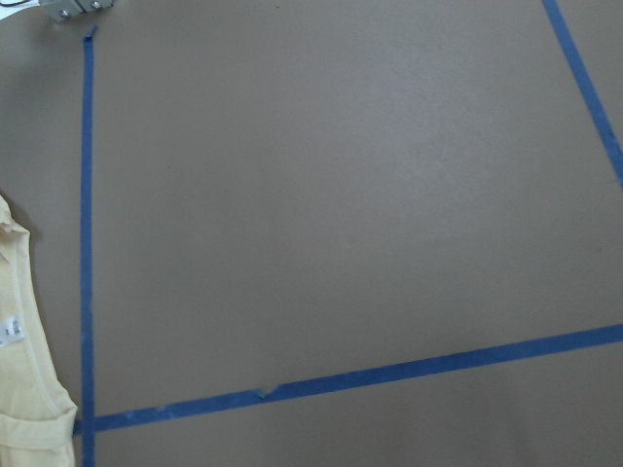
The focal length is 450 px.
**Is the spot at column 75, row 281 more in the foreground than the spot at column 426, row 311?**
no

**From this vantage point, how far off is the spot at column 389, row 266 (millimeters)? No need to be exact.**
~303 millimeters

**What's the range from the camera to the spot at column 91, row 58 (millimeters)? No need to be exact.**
~418 millimeters

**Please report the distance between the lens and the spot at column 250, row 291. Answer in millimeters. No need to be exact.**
~316 millimeters

